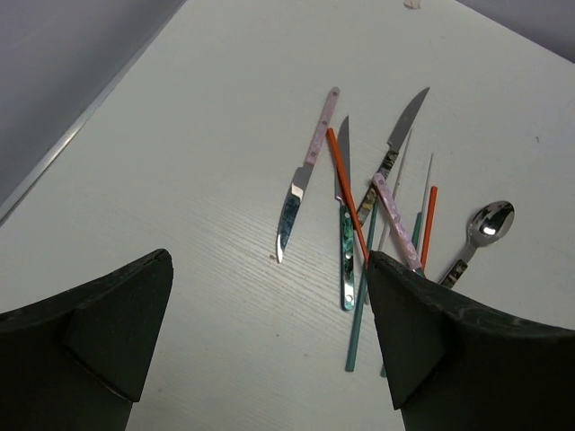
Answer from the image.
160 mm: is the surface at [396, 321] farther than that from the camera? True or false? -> False
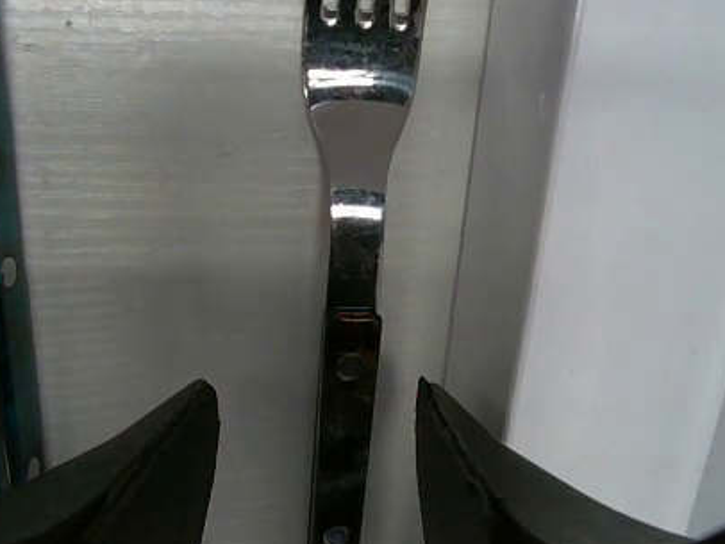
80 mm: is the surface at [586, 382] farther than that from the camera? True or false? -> True
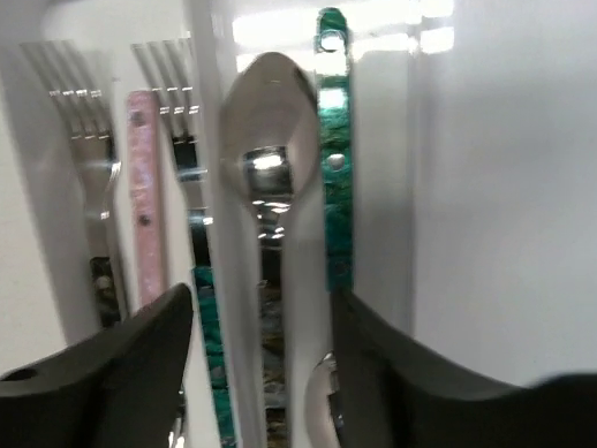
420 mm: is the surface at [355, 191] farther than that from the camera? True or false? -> False
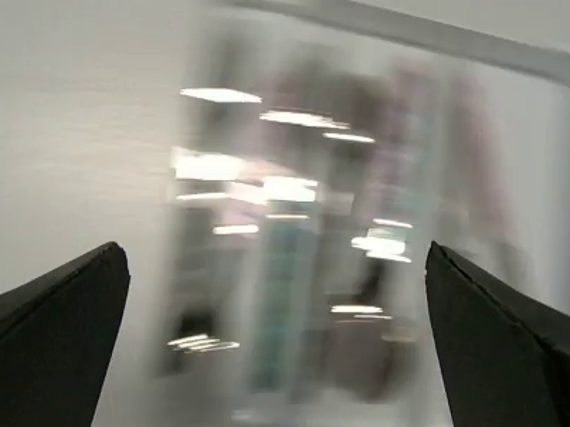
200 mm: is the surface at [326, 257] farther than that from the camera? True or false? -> True
